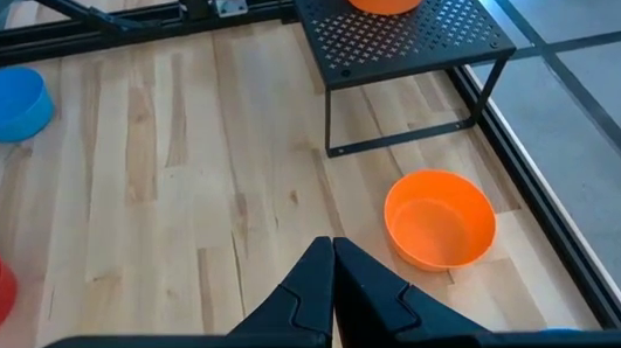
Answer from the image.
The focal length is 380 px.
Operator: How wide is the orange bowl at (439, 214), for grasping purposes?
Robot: About 11.4 centimetres.
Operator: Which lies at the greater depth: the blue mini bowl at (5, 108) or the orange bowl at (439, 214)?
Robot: The blue mini bowl.
